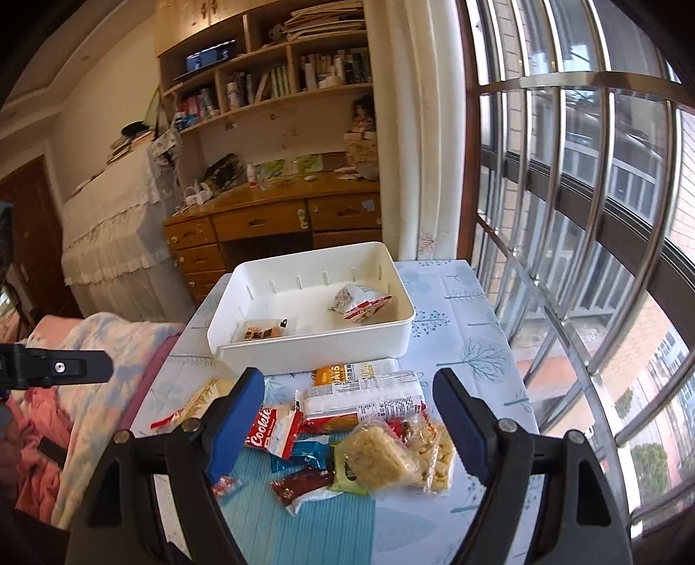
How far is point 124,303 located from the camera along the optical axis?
53.78 inches

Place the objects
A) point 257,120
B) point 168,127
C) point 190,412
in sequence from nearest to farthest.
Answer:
point 190,412
point 168,127
point 257,120

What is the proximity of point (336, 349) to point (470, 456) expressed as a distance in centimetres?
30.9

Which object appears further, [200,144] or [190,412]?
[200,144]

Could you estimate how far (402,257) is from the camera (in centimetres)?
64.4

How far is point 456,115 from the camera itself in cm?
38.2

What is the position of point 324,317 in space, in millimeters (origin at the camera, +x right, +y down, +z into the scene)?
(-46, 35, 507)

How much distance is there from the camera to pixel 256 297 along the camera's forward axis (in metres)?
0.581

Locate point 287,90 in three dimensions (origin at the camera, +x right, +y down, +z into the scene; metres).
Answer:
(-0.308, -1.057, 1.014)

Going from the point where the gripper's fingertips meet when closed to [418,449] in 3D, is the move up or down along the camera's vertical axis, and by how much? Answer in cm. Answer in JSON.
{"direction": "down", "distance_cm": 13.5}

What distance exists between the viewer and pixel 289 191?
1.084 meters

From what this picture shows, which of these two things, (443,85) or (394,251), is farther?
(394,251)

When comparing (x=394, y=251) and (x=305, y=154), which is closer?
(x=394, y=251)

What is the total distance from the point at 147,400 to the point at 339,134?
149.9 centimetres

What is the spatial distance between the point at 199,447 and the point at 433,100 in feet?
1.774

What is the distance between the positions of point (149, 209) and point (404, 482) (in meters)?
1.637

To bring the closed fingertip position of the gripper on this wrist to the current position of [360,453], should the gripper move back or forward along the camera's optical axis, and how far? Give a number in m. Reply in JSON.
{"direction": "forward", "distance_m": 0.121}

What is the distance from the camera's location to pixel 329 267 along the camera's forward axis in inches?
22.35

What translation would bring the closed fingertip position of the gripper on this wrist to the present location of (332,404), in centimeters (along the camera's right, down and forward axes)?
(-2.1, 9.5, 18.4)

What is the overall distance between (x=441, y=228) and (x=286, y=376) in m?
0.451

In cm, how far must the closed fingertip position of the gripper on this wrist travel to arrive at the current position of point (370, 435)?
16.2

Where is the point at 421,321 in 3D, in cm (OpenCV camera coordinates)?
(13.4, 4.0, 47.3)

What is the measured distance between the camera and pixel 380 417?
11.93 inches

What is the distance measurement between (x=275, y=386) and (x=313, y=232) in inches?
34.02

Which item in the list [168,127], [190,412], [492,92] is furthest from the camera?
[168,127]

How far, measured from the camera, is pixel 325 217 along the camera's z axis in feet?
3.574

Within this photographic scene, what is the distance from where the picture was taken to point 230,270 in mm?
1321
